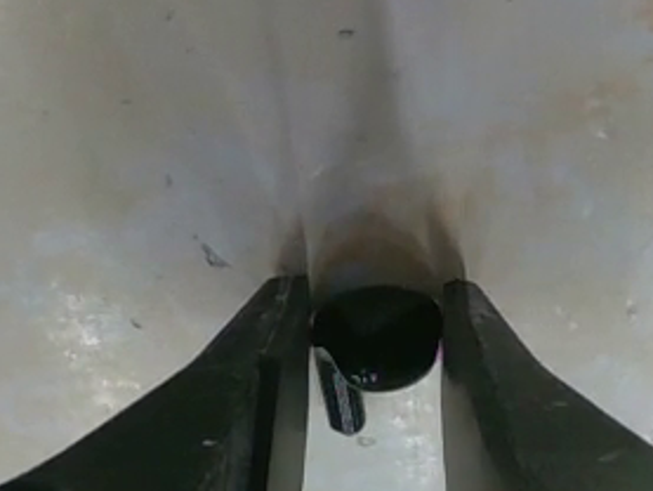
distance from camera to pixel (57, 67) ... 12.7 centimetres.
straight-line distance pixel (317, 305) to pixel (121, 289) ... 2.9 centimetres.
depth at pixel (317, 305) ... 15.3 centimetres.
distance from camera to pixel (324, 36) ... 12.4 centimetres.
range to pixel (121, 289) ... 15.2 centimetres.
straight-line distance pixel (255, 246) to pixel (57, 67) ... 3.7 centimetres.
